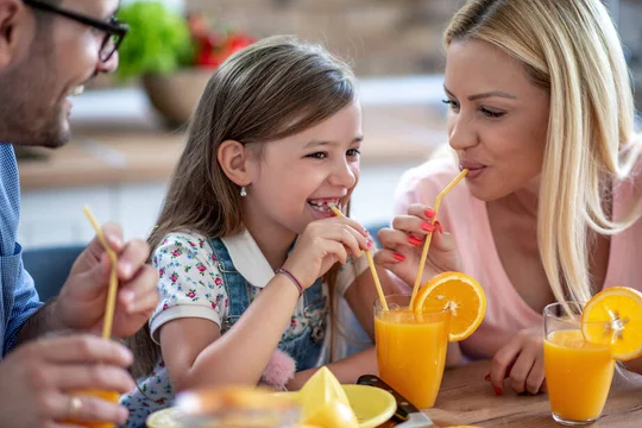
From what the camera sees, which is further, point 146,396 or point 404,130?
point 404,130

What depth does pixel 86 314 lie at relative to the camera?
129cm

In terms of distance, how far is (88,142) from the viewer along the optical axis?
10.7 feet

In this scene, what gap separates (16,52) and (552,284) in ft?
3.33

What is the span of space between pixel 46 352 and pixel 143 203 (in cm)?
195

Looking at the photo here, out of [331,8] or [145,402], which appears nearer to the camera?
[145,402]

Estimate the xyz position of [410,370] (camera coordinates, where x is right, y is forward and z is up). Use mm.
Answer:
(134, 1364, -234)

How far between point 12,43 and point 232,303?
0.65 metres

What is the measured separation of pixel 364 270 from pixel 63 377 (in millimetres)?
873

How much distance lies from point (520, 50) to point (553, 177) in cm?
24

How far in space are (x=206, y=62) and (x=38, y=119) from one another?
84.9 inches

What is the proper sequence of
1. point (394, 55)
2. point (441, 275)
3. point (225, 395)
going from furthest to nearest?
point (394, 55)
point (441, 275)
point (225, 395)

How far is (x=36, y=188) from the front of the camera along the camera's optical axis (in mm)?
2768

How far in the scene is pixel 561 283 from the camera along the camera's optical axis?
1.79 m

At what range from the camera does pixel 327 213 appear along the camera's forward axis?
1.71 meters

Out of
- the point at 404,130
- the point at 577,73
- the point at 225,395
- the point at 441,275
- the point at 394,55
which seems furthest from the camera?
the point at 394,55

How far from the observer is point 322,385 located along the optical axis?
114 centimetres

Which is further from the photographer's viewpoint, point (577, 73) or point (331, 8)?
point (331, 8)

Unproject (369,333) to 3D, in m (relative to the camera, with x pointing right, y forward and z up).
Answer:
(0.10, 1.81, -0.24)

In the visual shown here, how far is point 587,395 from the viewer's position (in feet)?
4.21

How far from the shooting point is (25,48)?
1213 mm

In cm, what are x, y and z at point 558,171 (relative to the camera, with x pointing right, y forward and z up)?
(44, 169, 8)

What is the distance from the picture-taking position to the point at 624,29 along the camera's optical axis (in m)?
3.78
